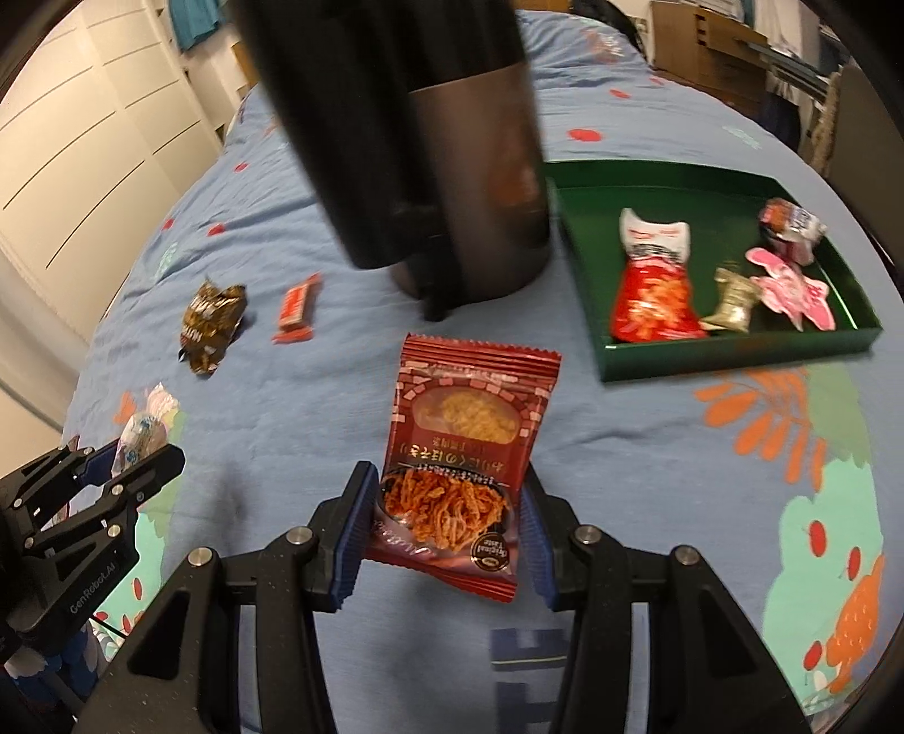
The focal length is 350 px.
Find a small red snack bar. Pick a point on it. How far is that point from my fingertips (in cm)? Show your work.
Where the fingertips would meet: pixel (444, 474), depth ≈ 12.9 cm
Small red snack bar: pixel (469, 406), depth ≈ 11.3 cm
Ahead = object depth − fingertip depth = 11.3 − 12.9 = -1.6 cm
Right of the fingertips ≈ 0.8 cm
Down from the fingertips ≈ -2.7 cm
Straight-line distance = √(ahead² + right² + down²) = √((-1.6)² + 0.8² + (-2.7)²) = 3.2 cm
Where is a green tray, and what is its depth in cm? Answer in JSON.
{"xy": [579, 184], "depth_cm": 28.0}
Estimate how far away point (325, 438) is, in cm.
20.6
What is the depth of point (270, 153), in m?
0.61
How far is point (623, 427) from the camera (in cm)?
16.3
